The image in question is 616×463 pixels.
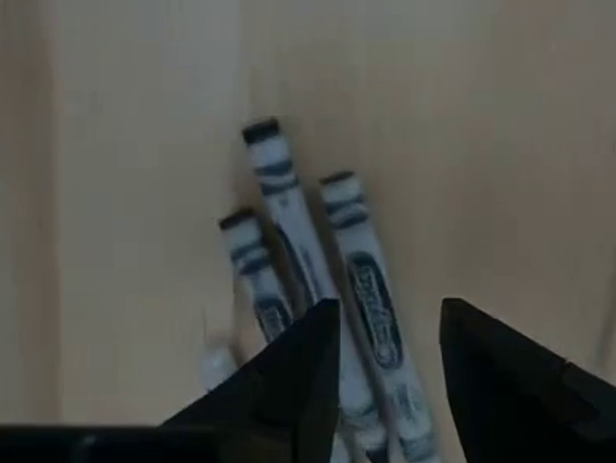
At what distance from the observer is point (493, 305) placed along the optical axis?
12.0 cm

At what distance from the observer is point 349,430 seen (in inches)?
5.00

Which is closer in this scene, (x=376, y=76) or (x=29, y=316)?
(x=376, y=76)

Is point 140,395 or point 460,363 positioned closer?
point 460,363

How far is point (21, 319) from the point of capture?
0.132 metres

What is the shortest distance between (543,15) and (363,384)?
0.299 ft

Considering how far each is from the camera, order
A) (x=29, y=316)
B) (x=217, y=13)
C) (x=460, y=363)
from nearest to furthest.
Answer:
(x=460, y=363), (x=217, y=13), (x=29, y=316)

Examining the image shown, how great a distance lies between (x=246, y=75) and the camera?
113mm

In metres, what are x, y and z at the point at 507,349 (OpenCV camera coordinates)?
(0.030, 0.018, 0.076)

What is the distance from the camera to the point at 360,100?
0.112m

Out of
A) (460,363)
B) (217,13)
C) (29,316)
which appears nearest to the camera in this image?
(460,363)

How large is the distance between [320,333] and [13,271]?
0.282 ft

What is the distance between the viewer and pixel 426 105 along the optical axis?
0.363 feet

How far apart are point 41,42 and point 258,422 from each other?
9.9cm

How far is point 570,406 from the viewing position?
0.194 ft

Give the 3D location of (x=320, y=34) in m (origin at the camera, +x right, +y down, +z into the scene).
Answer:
(0.003, -0.042, 0.109)

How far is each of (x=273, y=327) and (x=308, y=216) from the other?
0.089ft

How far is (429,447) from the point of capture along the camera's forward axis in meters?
0.125

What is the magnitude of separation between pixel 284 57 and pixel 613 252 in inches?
3.44

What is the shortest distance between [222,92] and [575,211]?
8.4 cm

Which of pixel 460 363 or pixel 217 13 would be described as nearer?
pixel 460 363

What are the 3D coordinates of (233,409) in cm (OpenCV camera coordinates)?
(-0.9, 2.1, 6.1)

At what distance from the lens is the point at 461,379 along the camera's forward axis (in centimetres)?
8.8
